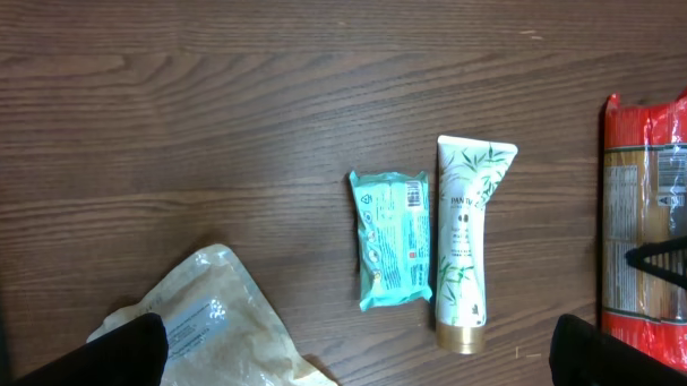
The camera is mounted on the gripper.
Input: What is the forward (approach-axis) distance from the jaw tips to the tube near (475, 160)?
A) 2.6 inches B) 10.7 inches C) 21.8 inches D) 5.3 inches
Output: B
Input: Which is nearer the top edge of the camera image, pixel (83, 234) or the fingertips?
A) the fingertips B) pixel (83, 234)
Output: B
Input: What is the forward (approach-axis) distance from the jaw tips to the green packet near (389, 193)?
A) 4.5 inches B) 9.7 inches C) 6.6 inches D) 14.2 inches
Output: B
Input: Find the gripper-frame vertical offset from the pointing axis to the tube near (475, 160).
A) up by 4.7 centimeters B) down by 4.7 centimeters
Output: B
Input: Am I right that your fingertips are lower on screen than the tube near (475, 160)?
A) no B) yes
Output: B
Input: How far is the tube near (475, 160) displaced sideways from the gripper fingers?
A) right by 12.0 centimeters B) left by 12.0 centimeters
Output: A
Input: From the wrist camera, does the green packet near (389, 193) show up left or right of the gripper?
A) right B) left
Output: A
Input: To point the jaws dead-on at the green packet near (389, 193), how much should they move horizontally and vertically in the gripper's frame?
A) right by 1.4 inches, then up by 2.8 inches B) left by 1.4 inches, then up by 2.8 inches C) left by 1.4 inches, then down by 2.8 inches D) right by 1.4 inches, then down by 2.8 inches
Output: D
